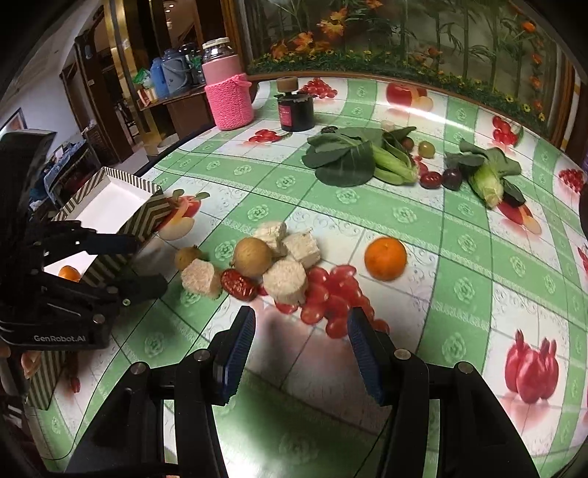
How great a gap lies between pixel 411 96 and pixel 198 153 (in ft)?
1.278

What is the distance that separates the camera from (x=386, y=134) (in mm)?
229

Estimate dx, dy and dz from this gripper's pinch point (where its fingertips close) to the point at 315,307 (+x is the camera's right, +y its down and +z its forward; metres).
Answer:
(0.010, 0.000, 0.020)

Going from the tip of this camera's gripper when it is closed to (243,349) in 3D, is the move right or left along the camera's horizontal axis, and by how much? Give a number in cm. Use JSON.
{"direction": "left", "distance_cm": 2.7}

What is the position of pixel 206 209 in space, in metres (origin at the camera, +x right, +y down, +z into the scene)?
(-0.101, -0.047, 0.225)

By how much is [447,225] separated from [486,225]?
58 millimetres

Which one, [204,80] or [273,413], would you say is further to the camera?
[204,80]

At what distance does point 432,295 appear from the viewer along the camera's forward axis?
144mm

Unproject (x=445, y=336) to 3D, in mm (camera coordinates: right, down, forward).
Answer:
(100, 57, 124)

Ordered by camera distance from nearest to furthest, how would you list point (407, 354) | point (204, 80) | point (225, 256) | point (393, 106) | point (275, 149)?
point (407, 354)
point (225, 256)
point (275, 149)
point (393, 106)
point (204, 80)

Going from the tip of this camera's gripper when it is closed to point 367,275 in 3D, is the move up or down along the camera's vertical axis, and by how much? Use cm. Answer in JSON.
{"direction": "up", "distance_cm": 2.0}

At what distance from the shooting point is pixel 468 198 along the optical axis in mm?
205

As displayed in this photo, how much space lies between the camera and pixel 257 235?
163mm

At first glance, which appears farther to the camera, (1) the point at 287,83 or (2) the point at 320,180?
(1) the point at 287,83

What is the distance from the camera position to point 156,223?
0.215 m

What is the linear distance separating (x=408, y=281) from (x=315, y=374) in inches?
3.69

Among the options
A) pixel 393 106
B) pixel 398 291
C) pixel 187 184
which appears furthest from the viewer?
pixel 393 106

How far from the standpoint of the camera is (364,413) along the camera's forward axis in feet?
0.341

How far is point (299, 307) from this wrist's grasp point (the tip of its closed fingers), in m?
0.021

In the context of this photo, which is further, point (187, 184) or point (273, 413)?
point (187, 184)

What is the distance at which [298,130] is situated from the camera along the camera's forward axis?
32.6cm

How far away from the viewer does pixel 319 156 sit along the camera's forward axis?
9.59 inches

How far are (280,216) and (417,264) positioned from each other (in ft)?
0.415

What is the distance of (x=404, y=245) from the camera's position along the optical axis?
0.568ft

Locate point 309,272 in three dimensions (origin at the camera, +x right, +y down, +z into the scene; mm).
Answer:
(7, 14, 166)

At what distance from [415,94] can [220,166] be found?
35.8cm

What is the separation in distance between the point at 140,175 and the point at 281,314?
361 millimetres
